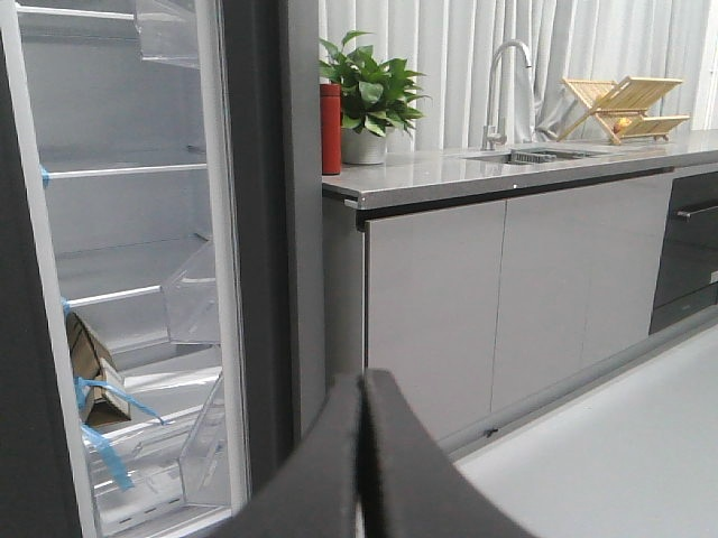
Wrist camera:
Prompt: How much distance separates the camera from the point at <637, 479>? Measure in m.
Response: 1.56 metres

Prompt: How much distance separates the camera from the point at <321, 472>? Measure in m.
Response: 0.08 metres

Prompt: How much distance separates the camera from the point at <386, 435>? Measure in m.
Response: 0.09 metres

Prompt: How much distance separates the camera from the point at <484, 313>? Measure in m.
Response: 1.51 metres

Prompt: How much distance separates the camera from the point at <387, 413>? Measure in m.
Response: 0.09 metres

Prompt: How much distance separates the camera from the point at <526, 359>? Measure in m.
Response: 1.70 metres

Prompt: Has the point at <508, 383> got more than 0.9 metres of space between it and the camera? Yes or no?
Response: Yes

Prompt: Any idea how far the point at <387, 413> is from the point at <484, 313>? Measure in m.
Response: 1.46 metres

